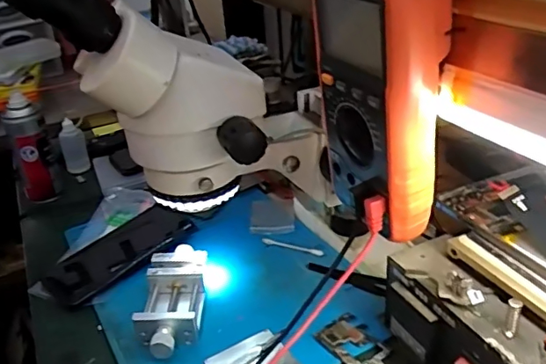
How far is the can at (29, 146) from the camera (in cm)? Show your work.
Opposite edges: (15, 90), (46, 201)
True size: about 15.1 cm
Size in pixels = sqrt((46 - 15)^2 + (201 - 90)^2) = 115 px
Focal length: about 540 px
Distance from the camera = focal length * true size / size in pixels = 540 * 15.1 / 115 = 70.9 cm
